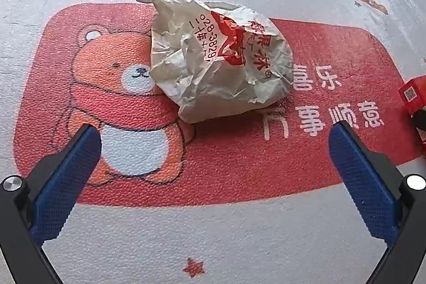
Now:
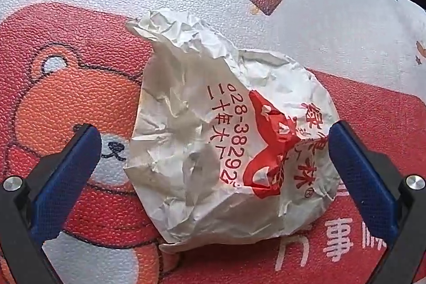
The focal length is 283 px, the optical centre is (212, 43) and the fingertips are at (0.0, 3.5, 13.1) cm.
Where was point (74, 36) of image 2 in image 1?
[101, 18]
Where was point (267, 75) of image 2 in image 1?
[223, 11]
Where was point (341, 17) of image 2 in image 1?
out of view
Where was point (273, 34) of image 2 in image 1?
out of view
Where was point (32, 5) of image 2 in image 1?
[68, 7]
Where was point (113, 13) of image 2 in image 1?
[123, 2]
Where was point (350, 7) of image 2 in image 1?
out of view
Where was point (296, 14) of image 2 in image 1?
out of view
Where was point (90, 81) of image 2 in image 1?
[118, 39]
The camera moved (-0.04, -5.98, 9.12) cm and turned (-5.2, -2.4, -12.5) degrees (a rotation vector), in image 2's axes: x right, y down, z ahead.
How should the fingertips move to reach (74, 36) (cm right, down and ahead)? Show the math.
In image 1: (101, 18)
Lens distortion: noticeable, but triangulation still works here
Without the rotation = (101, 18) rotated by (5.2, 2.4, 12.5) degrees = (124, -30)
Shift in y = -30 - 36 = -66 px
Pixels from centre = -30 - 43 = -73 px
Depth = (focal length · move down - pixels from centre · move ahead) / shift = (283 · (-5.98) - (-73) · 9.12) / (-66) = (-1692.34 - (-665.76)) / (-66) = -1026.58 / (-66) = 15.6 cm
Right of the camera ≈ -8.4 cm
Down from the camera ≈ -0.4 cm
Offset = (right, down, depth) - fingertips = (-8.4, -0.4, 15.6) - (0.0, 3.5, 13.1) = (-8.4, -3.9, 2.5) cm
Is that point where the fingertips would close? no
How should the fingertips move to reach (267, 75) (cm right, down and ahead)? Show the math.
In image 1: (223, 11)
Lens distortion: small
Without the rotation = (223, 11) rotated by (5.2, 2.4, 12.5) degrees = (245, -11)
Shift in y = -11 - 75 = -86 px
Pixels from centre = -11 - 43 = -54 px
Depth = (focal length · move down - pixels from centre · move ahead) / shift = (283 · (-5.98) - (-54) · 9.12) / (-86) = (-1692.34 - (-492.48)) / (-86) = -1199.86 / (-86) = 14.0 cm
Right of the camera = (x - centre x) · depth / focal length = (267 - 212) · 14.0 / 283 = 2.7 cm
Down from the camera = (y - centre y) · depth / focal length = (75 - 43) · 14.0 / 283 = 1.6 cm
Offset = (right, down, depth) - fingertips = (2.7, 1.6, 14.0) - (0.0, 3.5, 13.1) = (2.7, -1.9, 0.9) cm
Is that point where the fingertips would close? maybe
